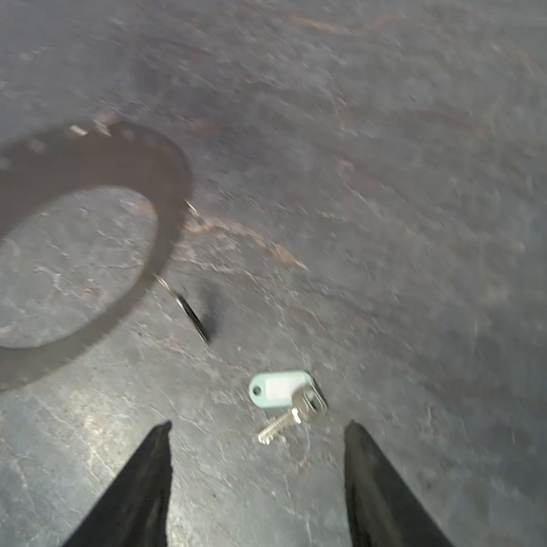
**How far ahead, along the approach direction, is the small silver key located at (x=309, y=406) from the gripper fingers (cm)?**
Along where the gripper points, the separation between its tips and the small silver key located at (x=309, y=406) is 12 cm.

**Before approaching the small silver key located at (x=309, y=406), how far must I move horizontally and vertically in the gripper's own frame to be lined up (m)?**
In the gripper frame, pointing the fingers straight at the small silver key located at (x=309, y=406) calls for a shift of 0.04 m right and 0.13 m down.

